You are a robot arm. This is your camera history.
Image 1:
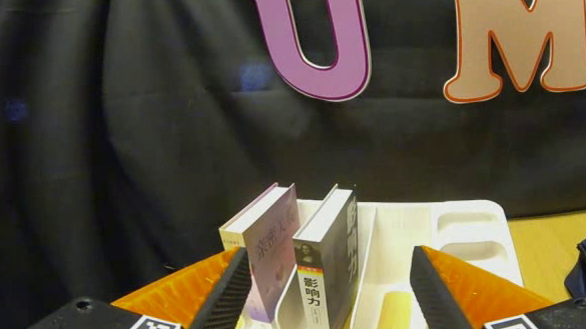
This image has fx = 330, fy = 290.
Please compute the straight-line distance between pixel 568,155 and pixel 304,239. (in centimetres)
approximately 60 centimeters
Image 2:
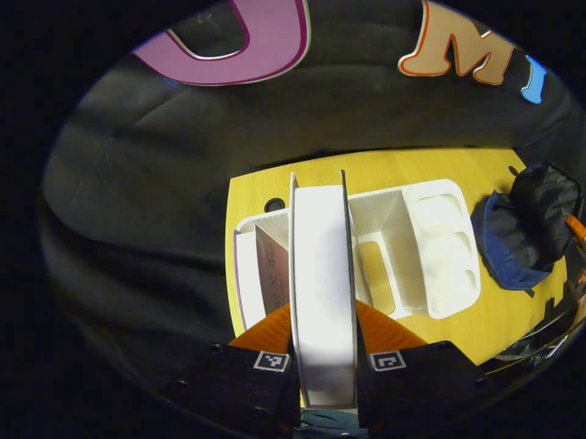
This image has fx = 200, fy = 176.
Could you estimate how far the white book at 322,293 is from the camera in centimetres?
approximately 10 centimeters
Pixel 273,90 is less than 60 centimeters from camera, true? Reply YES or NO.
YES
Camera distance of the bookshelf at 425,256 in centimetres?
approximately 23 centimeters
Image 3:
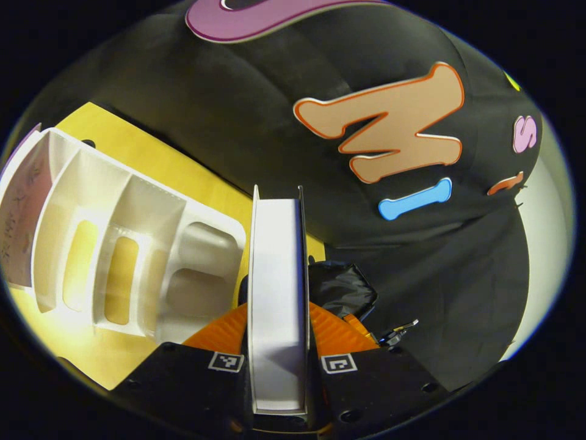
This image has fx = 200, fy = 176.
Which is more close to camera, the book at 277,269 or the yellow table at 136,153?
the book
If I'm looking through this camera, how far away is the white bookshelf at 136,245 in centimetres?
approximately 29 centimeters
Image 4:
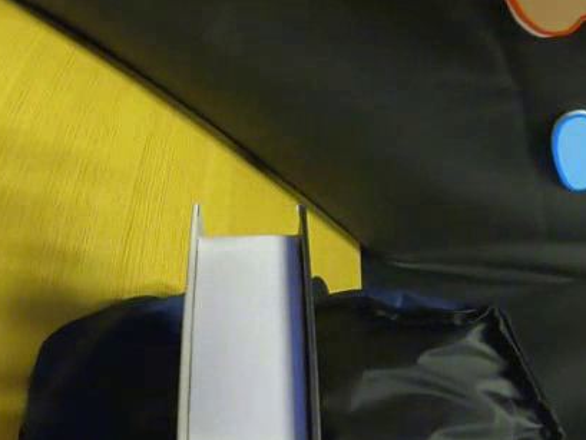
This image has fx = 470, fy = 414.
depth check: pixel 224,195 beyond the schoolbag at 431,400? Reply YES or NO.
YES
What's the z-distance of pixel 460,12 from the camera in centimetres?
approximately 29 centimeters
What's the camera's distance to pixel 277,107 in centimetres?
approximately 43 centimeters
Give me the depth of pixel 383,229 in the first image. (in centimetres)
approximately 48 centimeters
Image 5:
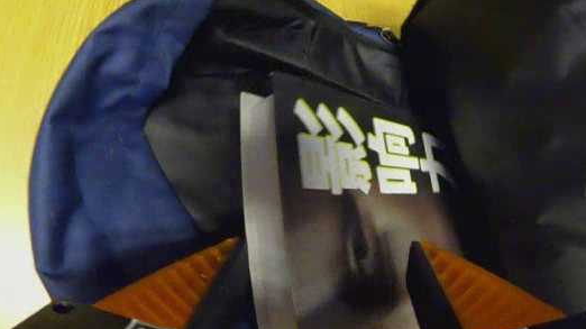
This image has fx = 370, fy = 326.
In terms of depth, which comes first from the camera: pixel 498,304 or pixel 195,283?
pixel 498,304
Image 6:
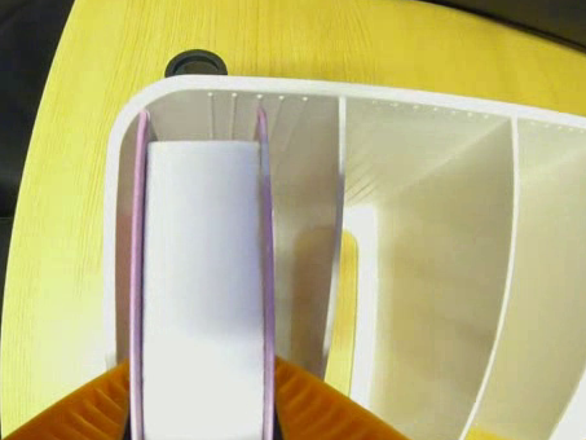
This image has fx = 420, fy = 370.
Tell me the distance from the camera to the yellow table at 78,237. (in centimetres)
approximately 30 centimeters
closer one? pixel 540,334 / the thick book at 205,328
the thick book at 205,328
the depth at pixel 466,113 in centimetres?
approximately 17 centimeters
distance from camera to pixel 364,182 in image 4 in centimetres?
approximately 55 centimeters
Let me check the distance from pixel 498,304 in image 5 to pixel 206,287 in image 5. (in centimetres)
approximately 9 centimeters
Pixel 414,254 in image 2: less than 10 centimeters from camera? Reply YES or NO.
NO
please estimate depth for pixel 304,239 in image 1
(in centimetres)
approximately 30 centimeters
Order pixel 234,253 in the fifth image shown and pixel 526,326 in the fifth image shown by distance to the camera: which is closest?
pixel 526,326 in the fifth image shown
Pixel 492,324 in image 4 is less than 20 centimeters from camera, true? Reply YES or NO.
NO
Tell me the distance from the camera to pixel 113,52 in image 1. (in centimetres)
approximately 58 centimeters
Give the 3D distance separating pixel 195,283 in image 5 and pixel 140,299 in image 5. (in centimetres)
approximately 2 centimeters
